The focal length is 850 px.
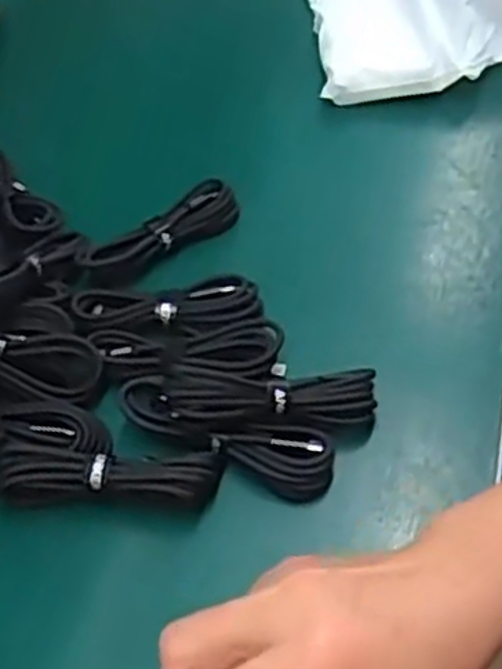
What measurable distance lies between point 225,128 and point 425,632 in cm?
48.0

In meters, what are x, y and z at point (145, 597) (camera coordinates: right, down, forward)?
(-0.056, 0.140, 0.478)

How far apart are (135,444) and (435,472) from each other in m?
0.157

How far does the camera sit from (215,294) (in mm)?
502

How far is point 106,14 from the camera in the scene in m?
0.750

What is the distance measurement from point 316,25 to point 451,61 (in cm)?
12.1

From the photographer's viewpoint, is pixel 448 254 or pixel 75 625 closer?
pixel 75 625

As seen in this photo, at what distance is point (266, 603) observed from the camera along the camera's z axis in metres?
0.314

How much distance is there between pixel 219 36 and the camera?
0.750 meters

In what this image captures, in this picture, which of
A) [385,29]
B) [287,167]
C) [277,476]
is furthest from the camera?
[287,167]

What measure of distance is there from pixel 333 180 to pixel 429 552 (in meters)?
0.410

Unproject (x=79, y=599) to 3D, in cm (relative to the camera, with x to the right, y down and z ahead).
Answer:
(-9.0, 13.7, 46.7)

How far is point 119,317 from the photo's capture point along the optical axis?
0.499 m

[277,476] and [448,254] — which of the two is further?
[448,254]

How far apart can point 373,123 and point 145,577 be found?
370 mm

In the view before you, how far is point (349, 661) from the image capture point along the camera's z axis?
0.302 meters

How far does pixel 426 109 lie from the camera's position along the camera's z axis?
627mm

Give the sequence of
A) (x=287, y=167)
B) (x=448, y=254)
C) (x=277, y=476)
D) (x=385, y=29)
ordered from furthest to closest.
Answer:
1. (x=287, y=167)
2. (x=385, y=29)
3. (x=448, y=254)
4. (x=277, y=476)

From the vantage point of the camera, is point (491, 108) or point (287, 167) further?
point (287, 167)

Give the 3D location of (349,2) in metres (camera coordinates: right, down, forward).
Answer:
(0.077, -0.260, 0.643)

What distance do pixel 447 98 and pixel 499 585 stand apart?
40.2 centimetres

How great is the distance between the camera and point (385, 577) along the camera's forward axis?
330 millimetres

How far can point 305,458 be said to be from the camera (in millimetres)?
435
